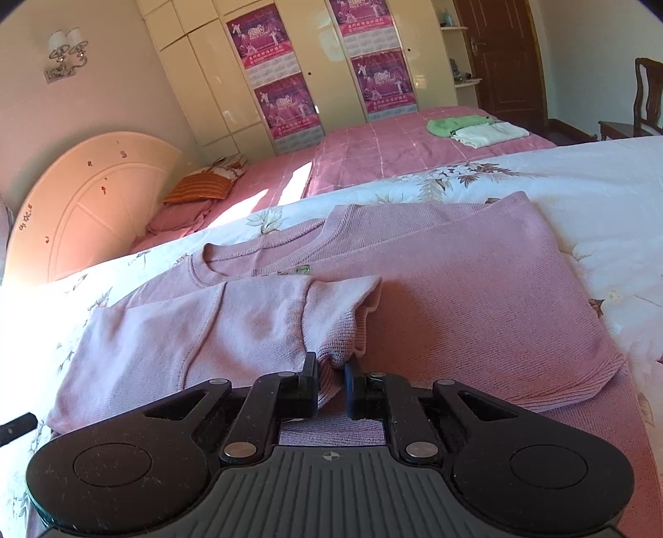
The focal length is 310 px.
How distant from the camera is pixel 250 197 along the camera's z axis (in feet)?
4.60

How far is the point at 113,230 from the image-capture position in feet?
3.99

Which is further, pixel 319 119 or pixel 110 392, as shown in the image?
pixel 319 119

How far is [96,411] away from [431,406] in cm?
29.7

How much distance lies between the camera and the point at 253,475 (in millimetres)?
50

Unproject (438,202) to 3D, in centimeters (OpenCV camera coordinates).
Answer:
(10.7, -8.6, 29.5)

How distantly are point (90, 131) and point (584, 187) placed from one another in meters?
1.92

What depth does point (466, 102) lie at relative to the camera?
2.13m

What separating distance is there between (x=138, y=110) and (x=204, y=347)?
2.07 metres

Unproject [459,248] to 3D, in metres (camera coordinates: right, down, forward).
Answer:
(0.098, -0.029, 0.225)

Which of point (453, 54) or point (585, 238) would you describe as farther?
point (453, 54)

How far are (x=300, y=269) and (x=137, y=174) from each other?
168.7 centimetres

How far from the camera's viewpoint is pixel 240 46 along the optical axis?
5.483 feet

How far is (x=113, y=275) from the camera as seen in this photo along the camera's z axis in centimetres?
43.4

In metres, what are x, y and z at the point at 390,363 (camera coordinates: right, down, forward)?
(0.034, 0.045, 0.175)

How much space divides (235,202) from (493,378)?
4.783ft

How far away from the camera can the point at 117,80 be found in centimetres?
125.6

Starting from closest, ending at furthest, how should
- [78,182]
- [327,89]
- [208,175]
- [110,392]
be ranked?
1. [110,392]
2. [78,182]
3. [208,175]
4. [327,89]

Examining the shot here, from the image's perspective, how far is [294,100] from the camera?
6.525ft

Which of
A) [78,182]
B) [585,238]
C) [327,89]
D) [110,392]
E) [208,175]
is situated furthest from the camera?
[327,89]

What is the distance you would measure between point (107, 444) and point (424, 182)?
0.34 meters

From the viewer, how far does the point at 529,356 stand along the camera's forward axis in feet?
0.47
